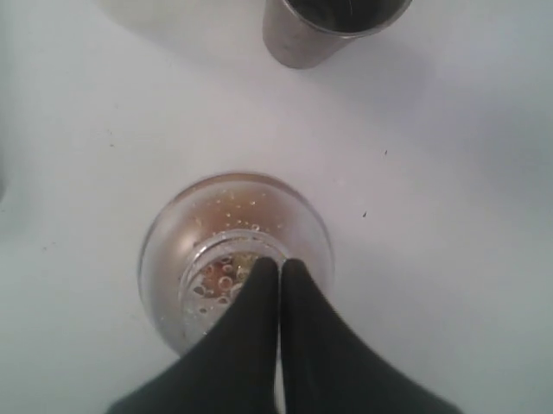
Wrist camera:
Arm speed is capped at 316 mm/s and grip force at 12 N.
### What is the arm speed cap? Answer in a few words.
316 mm/s

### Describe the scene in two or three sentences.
A clear, round container with small bubbles inside sits on a pale surface, seen from above. A dark metallic cup stands near the top edge, partly cut off. Two dark gripper fingers reach in from the bottom of the view.

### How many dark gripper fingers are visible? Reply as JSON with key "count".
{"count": 2}

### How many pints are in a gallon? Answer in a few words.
Eight pints

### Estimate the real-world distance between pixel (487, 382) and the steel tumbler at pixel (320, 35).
Somewhere around 330mm.

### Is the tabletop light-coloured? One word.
Yes

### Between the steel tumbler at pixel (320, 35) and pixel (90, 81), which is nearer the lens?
the steel tumbler at pixel (320, 35)

